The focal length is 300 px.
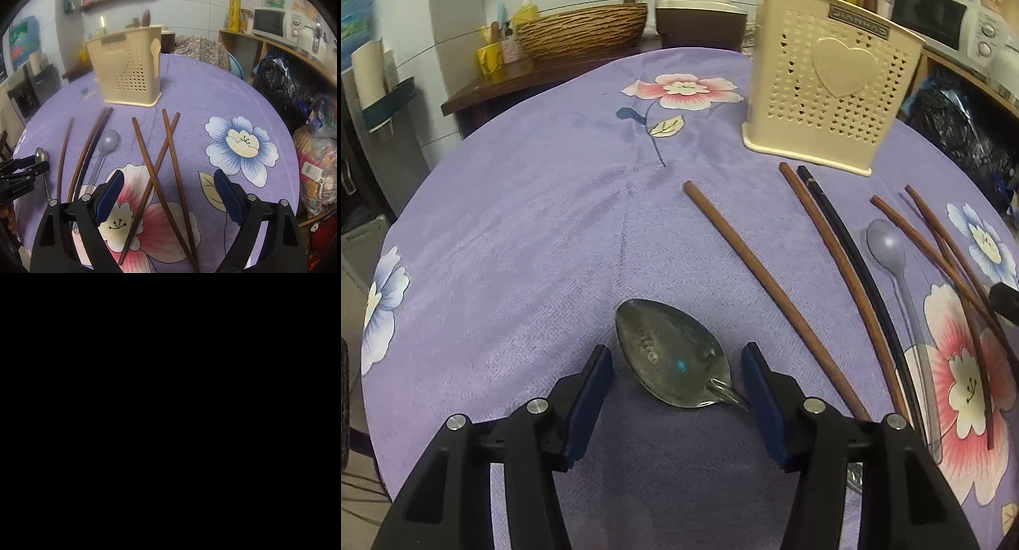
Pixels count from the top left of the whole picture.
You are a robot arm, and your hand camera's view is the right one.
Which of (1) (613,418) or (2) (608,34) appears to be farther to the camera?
(2) (608,34)

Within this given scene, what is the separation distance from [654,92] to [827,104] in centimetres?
22.3

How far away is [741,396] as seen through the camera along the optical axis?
112 millimetres

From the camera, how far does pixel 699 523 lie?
0.083m

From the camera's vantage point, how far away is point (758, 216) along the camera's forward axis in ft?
0.602

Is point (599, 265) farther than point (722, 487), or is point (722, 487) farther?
point (599, 265)

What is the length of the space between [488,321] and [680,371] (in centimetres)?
10.5

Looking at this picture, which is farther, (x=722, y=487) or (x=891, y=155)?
(x=891, y=155)

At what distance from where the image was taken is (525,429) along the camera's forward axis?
60 mm

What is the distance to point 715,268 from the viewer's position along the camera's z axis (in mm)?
156

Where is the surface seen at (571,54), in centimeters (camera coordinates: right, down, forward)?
(-27.1, -55.7, 55.1)

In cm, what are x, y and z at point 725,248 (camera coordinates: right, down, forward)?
(2.6, -1.5, 16.5)

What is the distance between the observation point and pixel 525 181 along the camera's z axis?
7.99 inches

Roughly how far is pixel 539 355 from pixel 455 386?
0.052 meters

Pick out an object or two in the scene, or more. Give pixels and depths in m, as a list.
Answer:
- cream perforated cutlery holder (828, 91): 0.179 m
- metal spoon (670, 360): 0.110 m
- wicker basket (579, 30): 0.487 m
- flowered purple cloth (531, 216): 0.178 m
- lilac plastic spoon (886, 244): 0.160 m

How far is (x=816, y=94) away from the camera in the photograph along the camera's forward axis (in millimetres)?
186

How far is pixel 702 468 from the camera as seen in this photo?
0.098 metres

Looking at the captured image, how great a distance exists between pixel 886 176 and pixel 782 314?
0.745ft
